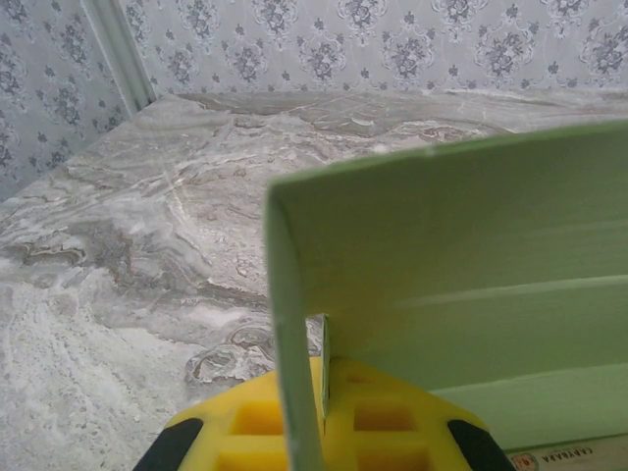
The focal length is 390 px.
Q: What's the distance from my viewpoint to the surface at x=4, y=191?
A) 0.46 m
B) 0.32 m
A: A
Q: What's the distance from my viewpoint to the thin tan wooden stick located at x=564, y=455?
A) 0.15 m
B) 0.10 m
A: A
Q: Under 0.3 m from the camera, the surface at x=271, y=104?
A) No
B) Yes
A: A
